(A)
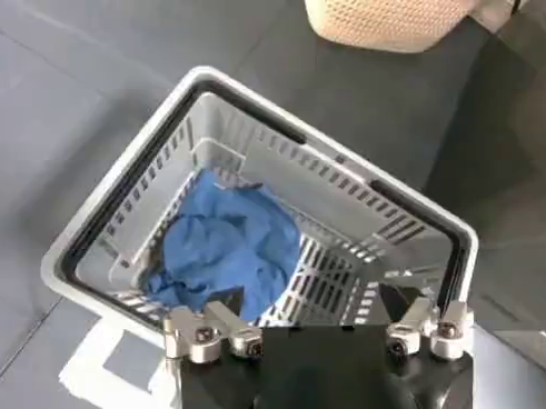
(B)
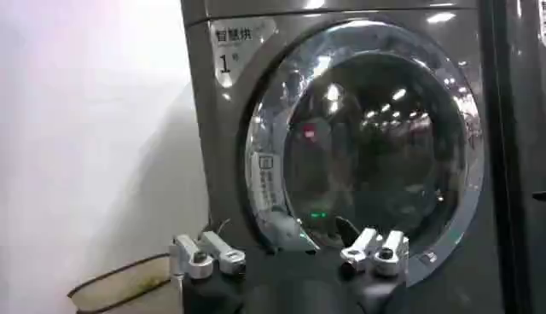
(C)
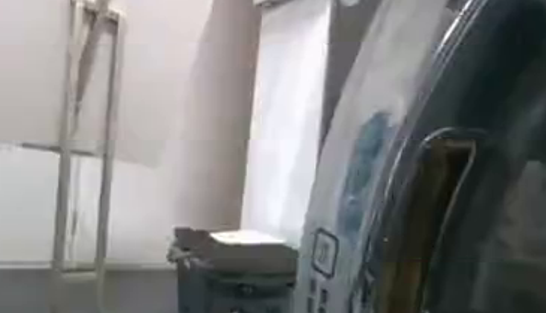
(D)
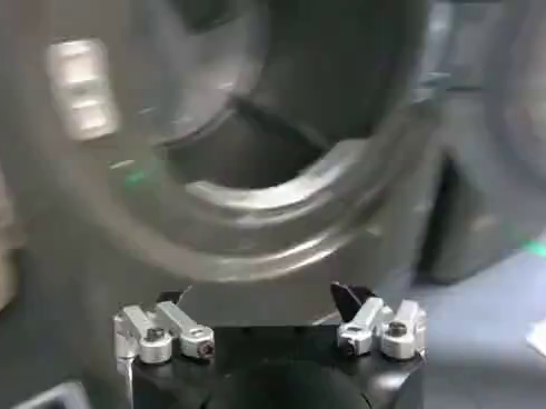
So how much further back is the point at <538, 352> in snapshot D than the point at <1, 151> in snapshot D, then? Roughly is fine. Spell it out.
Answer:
three hundred twenty millimetres
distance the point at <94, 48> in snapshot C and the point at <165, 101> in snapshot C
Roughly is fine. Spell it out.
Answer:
two hundred thirty-four millimetres
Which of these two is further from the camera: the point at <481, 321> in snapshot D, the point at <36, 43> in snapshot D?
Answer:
the point at <481, 321> in snapshot D
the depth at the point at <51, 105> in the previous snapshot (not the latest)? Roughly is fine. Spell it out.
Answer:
one thousand three hundred fifty-seven millimetres
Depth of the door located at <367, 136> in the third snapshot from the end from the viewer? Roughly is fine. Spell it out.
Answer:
six hundred twenty-five millimetres
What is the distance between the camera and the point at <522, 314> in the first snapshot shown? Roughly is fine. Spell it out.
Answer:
five hundred eighty-five millimetres
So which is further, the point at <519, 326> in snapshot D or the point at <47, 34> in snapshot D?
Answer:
the point at <519, 326> in snapshot D
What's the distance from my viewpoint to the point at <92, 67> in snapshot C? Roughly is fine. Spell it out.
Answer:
one thousand three hundred ninety-nine millimetres
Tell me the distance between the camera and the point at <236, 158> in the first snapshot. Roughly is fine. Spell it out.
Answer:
five hundred ninety-nine millimetres
